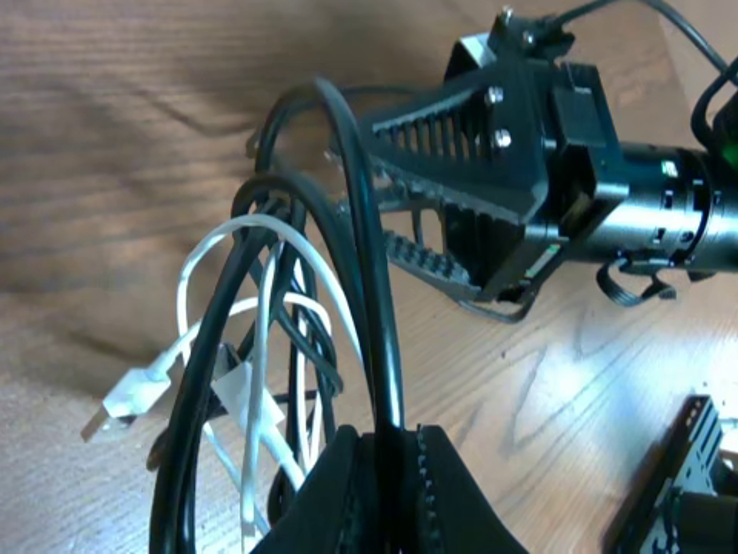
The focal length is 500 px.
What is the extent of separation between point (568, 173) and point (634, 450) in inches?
18.35

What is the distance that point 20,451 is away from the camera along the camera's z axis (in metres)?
0.214

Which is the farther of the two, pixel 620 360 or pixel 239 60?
pixel 620 360

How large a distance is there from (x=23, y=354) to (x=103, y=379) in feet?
0.110

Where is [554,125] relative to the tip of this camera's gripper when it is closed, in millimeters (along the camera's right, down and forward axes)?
(61, -87, 76)

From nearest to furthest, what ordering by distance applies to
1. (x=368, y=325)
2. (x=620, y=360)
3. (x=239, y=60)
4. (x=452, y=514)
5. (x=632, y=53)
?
(x=452, y=514)
(x=368, y=325)
(x=239, y=60)
(x=620, y=360)
(x=632, y=53)

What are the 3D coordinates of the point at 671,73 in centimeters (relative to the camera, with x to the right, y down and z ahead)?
(51.0, -34.4, 81.4)

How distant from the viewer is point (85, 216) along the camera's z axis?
24.5 centimetres

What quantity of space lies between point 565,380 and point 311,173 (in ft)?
1.012

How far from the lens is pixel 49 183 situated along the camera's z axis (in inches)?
9.38

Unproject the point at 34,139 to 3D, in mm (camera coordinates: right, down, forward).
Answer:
(-156, -64, 238)

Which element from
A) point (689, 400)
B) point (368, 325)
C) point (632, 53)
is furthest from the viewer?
point (632, 53)

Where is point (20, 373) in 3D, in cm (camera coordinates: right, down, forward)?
(-14.9, 4.1, 21.9)

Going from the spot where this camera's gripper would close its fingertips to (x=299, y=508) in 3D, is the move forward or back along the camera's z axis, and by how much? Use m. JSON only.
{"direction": "back", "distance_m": 0.031}

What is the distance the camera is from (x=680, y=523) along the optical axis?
18.41 inches

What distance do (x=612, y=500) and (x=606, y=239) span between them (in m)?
0.396

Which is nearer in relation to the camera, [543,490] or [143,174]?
[143,174]

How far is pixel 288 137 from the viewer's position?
0.324 m

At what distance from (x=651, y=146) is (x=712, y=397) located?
2.128 ft

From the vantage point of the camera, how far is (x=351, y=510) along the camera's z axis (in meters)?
0.069

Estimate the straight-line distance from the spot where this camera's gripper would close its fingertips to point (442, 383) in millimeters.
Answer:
280

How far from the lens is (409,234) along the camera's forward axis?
0.371 m

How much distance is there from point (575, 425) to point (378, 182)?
0.350 m

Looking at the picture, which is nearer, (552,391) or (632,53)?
(552,391)

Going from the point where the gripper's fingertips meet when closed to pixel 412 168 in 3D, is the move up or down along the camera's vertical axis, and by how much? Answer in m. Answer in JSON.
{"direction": "up", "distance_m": 0.071}

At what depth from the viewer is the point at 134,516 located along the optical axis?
0.234 meters

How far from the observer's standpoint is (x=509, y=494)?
1.280 ft
